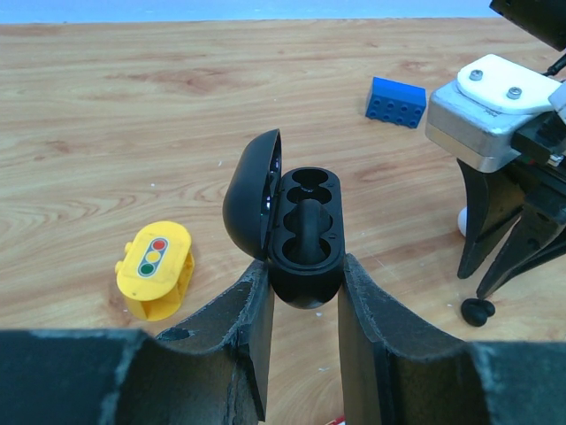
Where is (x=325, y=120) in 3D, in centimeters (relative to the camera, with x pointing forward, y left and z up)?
(43.4, -4.8, 10.4)

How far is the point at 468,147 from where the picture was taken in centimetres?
16.5

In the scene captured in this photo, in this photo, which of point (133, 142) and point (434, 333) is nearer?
point (434, 333)

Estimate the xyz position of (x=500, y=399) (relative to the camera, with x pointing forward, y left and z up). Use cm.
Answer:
(3.1, -1.9, -1.6)

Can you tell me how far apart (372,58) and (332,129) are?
0.627 ft

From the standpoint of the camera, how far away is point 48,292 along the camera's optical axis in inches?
10.73

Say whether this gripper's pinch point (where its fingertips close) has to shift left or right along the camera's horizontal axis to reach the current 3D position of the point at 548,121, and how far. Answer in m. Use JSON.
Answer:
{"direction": "right", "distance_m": 0.094}

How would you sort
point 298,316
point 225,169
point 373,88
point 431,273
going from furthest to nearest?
point 373,88 > point 225,169 > point 431,273 > point 298,316

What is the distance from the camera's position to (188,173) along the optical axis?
360 mm

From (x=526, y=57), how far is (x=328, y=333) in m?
0.620

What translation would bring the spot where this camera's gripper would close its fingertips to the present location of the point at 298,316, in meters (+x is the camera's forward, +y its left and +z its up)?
(0.129, -0.001, -0.057)

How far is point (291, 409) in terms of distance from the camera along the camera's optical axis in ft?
0.776

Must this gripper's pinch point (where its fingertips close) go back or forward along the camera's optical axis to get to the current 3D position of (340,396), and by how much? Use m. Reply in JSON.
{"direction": "forward", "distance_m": 0.095}

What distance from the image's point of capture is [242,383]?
0.065 m

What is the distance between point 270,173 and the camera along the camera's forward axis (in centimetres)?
12.5

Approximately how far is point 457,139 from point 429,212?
202 millimetres

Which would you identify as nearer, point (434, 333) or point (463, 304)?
point (434, 333)

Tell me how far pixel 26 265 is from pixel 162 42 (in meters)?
0.338

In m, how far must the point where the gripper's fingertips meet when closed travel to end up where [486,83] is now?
0.109

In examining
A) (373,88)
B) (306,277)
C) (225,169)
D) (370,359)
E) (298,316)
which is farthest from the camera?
(373,88)

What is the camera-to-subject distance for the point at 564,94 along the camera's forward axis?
0.132 meters

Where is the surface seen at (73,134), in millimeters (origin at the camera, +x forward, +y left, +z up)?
(376, 197, 74)

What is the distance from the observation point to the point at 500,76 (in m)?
0.161

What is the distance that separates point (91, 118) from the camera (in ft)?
1.293

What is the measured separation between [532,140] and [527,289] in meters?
0.221

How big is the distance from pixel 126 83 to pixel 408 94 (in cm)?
31.7

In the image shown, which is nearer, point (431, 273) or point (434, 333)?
point (434, 333)
